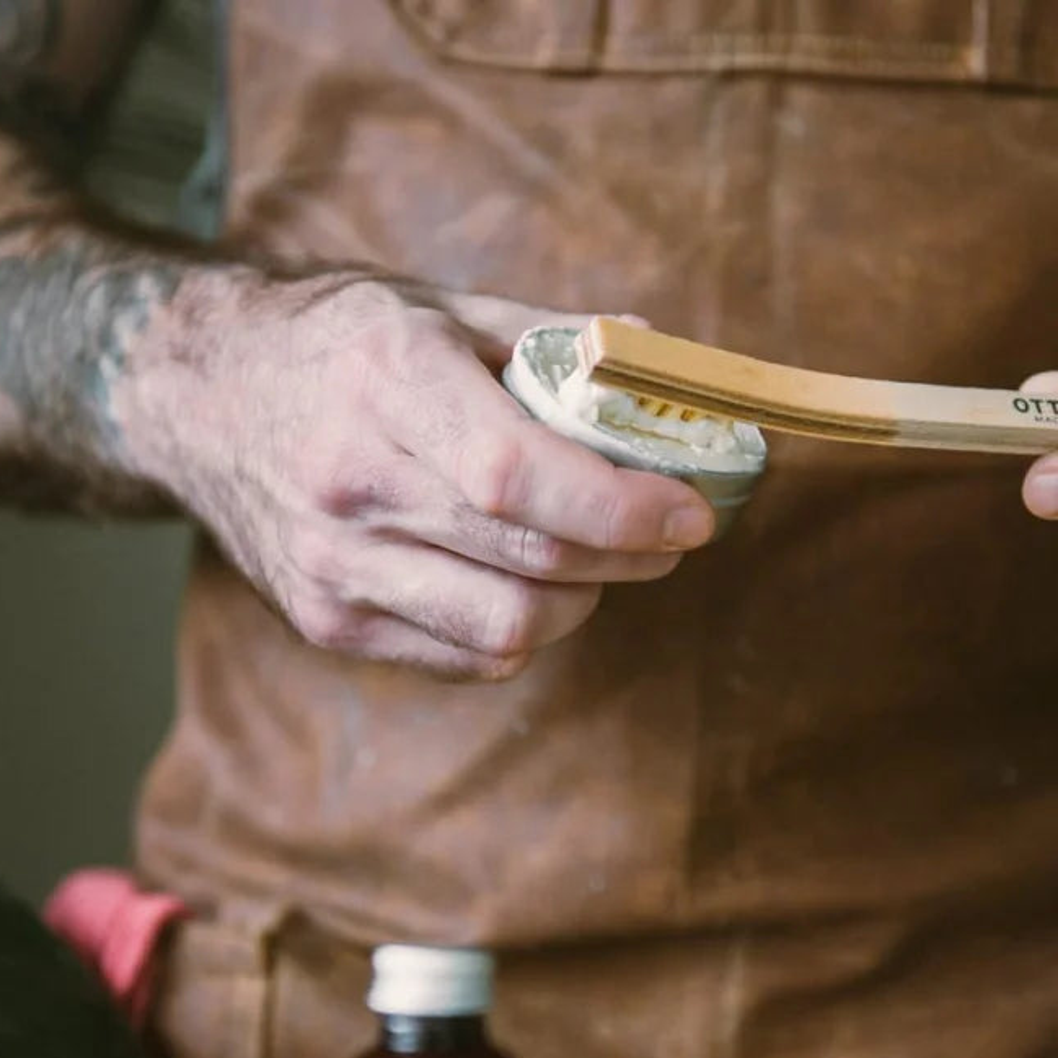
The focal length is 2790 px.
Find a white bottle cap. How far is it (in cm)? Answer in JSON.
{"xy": [431, 982], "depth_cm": 57.6}
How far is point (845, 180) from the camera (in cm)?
63.3
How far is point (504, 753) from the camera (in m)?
0.651
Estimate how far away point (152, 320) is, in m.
0.652
